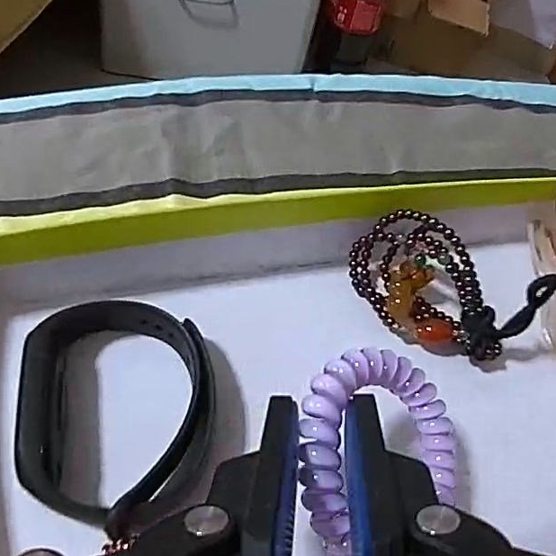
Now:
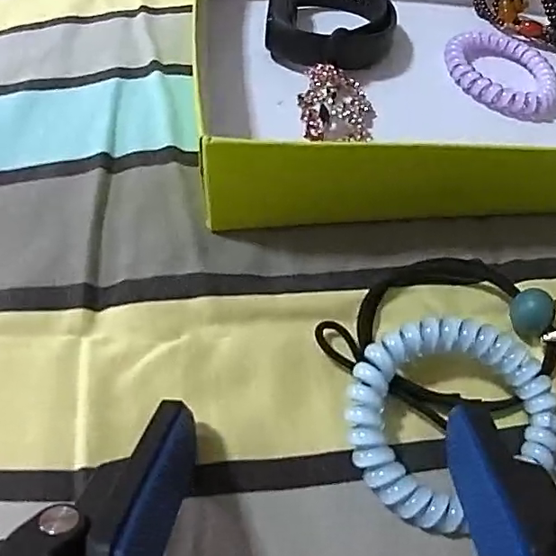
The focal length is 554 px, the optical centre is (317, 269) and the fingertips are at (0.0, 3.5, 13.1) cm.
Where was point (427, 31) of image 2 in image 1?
[277, 352]
